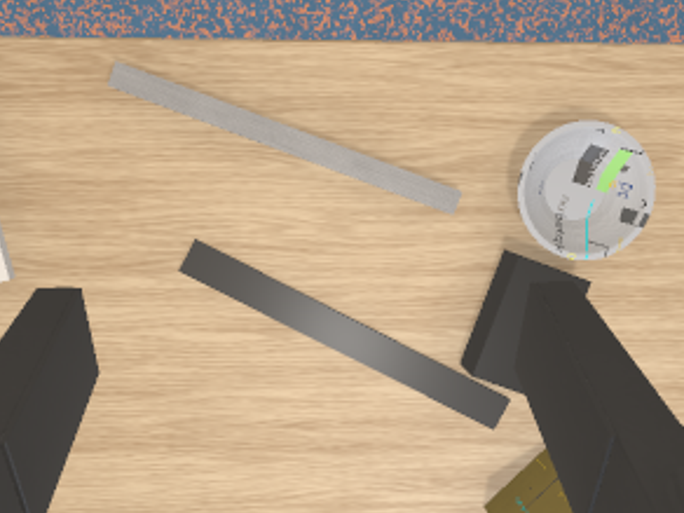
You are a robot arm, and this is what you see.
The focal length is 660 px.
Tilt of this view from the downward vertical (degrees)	10°
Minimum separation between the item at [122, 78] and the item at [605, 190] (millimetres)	36 mm
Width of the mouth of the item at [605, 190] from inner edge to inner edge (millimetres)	85 mm
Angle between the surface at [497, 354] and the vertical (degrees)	90°
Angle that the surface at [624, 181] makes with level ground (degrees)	39°
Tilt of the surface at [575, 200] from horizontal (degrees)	0°
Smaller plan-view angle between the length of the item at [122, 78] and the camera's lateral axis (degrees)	21°
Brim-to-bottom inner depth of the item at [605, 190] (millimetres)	18 mm
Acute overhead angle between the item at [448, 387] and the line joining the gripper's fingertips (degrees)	28°
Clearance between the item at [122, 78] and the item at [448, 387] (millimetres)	77 mm
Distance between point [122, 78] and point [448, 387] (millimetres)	306 mm
